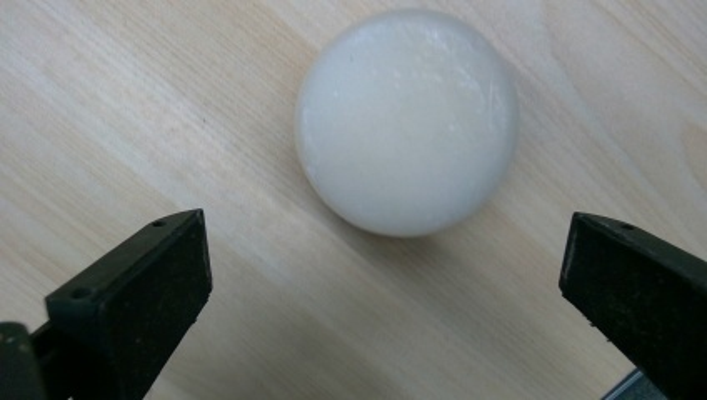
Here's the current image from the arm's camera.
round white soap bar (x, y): x=409, y=122
